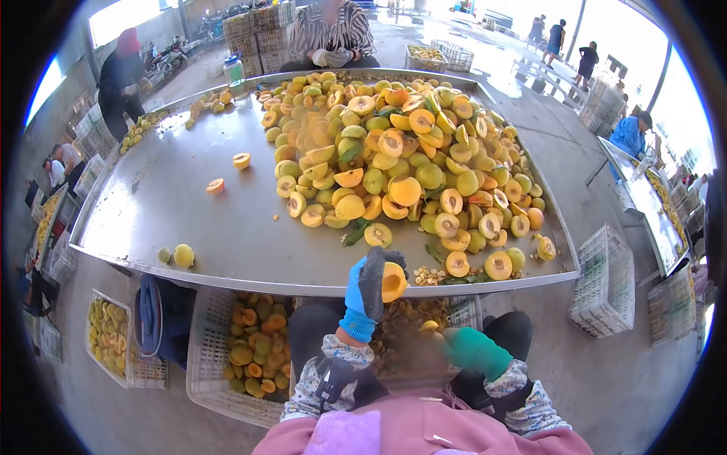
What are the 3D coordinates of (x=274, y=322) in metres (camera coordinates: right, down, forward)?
(-0.333, 0.329, 0.725)

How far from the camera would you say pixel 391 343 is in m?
0.707

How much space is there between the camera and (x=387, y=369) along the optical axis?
66.7 cm

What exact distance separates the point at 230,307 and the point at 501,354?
831 millimetres

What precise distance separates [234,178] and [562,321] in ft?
5.031

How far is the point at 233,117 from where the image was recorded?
0.868 metres

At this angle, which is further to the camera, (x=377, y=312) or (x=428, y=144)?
(x=428, y=144)

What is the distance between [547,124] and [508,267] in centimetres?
223.6

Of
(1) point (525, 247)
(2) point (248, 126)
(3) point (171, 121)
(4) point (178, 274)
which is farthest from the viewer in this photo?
(3) point (171, 121)

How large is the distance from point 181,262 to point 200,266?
5.6cm

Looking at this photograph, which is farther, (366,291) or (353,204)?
(353,204)

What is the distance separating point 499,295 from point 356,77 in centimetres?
124.2

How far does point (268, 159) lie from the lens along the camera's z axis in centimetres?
68.4

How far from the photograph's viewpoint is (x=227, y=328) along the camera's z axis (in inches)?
26.14

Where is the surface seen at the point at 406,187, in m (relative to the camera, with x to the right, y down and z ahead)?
(0.083, -0.090, 0.507)

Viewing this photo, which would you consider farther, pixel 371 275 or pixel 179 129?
pixel 179 129

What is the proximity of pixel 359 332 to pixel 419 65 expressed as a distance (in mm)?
2099

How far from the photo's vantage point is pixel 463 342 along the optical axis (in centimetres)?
34.9

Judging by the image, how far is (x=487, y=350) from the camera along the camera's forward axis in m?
0.318

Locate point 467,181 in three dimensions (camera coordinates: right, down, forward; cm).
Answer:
(24.1, -11.4, 52.8)

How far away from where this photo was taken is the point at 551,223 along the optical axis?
0.580 meters

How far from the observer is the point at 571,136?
160.1cm

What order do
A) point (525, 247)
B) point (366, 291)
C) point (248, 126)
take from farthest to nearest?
point (248, 126) → point (525, 247) → point (366, 291)
